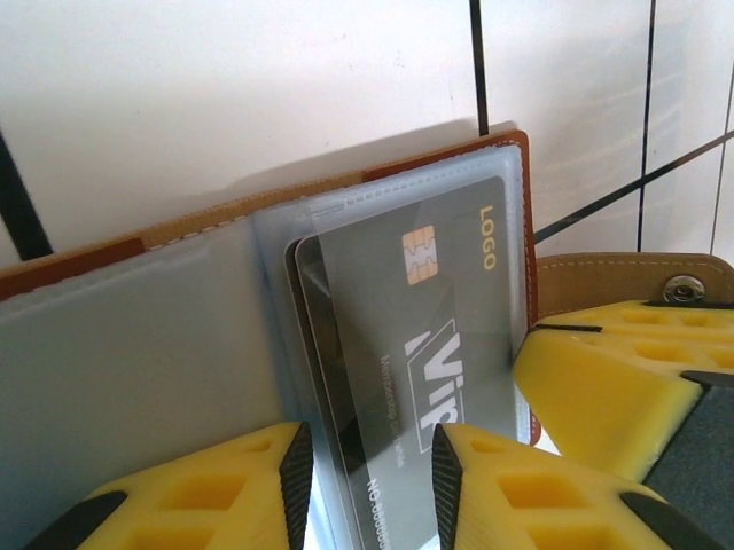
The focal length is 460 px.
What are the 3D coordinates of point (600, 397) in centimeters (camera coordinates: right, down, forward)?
(5.0, 2.6, 9.6)

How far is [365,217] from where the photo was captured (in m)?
0.084

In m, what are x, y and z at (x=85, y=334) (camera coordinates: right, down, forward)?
(-0.041, 0.008, 0.066)

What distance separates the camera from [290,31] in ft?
0.260

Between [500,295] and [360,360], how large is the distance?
0.044 m

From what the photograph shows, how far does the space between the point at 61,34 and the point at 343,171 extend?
49 mm

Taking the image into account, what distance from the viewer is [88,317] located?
0.216 feet

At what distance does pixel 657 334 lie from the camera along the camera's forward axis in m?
0.107

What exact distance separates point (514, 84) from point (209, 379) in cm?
10.5

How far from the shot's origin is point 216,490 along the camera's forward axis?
0.234 feet

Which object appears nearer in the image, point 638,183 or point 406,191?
point 406,191

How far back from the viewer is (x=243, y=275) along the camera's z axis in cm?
7.9

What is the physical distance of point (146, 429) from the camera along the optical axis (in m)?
0.073

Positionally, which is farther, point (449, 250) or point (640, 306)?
point (640, 306)

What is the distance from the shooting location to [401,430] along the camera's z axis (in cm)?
10.0

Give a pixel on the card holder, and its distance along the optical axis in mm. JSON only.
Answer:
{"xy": [138, 344], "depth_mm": 71}

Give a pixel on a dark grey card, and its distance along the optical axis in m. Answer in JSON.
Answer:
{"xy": [424, 332], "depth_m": 0.099}

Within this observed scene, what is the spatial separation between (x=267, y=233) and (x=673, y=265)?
4.70 inches

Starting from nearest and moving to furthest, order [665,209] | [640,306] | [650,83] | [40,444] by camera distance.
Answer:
[40,444] < [640,306] < [650,83] < [665,209]
